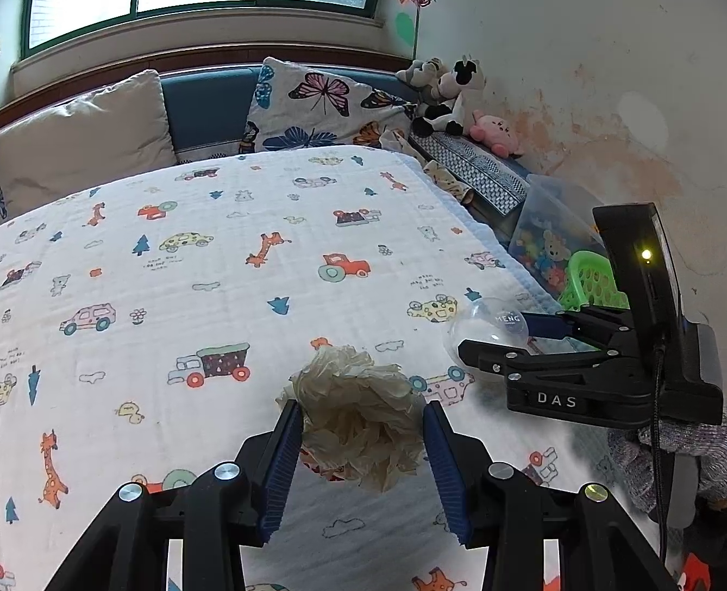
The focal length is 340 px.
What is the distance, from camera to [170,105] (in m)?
0.82

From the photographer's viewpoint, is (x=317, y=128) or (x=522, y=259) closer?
(x=522, y=259)

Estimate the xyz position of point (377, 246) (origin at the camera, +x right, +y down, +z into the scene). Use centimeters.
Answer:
(1.3, -4.7, 31.8)

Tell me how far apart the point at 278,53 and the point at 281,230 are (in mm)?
1292

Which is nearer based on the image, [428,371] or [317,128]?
[428,371]

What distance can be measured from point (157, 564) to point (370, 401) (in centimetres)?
8.7

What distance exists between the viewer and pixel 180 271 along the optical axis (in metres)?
0.25

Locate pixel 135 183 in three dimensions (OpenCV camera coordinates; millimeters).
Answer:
(-292, -152, 343)

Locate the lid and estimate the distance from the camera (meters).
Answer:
(476, 325), 0.254 meters

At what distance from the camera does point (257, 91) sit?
91.2 cm

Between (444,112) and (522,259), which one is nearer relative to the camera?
(522,259)

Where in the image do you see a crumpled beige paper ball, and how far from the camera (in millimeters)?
[351, 385], 113 millimeters

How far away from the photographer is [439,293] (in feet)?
0.94

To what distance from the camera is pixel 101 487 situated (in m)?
0.12

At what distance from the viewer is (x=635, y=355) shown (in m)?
0.13

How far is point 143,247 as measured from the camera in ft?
0.86

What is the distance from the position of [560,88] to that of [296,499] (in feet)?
4.31

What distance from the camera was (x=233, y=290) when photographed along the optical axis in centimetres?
24.4

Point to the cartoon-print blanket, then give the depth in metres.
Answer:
(199, 260), 0.262 metres

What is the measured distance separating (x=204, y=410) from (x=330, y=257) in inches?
6.66
